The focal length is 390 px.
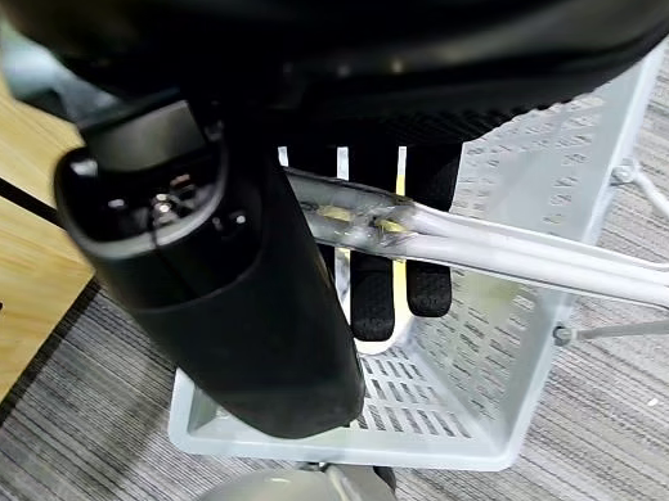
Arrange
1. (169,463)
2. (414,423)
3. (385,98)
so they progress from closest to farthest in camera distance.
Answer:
1. (385,98)
2. (414,423)
3. (169,463)

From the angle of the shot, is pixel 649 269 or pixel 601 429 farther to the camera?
pixel 601 429

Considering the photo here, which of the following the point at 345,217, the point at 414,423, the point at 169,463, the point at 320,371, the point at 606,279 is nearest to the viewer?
the point at 320,371

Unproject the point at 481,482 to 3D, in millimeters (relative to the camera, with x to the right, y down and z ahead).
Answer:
(211, 333, 537)

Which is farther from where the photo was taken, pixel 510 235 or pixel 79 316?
pixel 79 316

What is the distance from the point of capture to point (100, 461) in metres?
0.59

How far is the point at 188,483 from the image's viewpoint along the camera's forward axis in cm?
56.7

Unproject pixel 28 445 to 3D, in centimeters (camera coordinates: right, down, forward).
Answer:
(-47.5, 30.4, 60.1)

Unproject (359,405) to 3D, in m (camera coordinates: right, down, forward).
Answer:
(0.006, 0.039, 0.096)

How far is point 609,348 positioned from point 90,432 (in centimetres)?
80.8

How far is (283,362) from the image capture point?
7.0cm

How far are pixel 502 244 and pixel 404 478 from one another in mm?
555

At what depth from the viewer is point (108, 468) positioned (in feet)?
1.91

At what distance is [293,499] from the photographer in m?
0.13

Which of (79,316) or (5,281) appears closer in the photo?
(5,281)

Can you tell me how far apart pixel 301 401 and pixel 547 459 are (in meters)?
0.62

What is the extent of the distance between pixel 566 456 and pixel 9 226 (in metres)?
0.77

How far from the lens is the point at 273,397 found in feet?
0.25

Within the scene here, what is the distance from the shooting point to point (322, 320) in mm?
73

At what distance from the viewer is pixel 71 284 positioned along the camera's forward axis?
56.0 centimetres

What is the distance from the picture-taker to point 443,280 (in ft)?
0.43

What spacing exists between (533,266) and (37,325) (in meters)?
0.64

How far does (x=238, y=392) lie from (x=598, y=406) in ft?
2.17
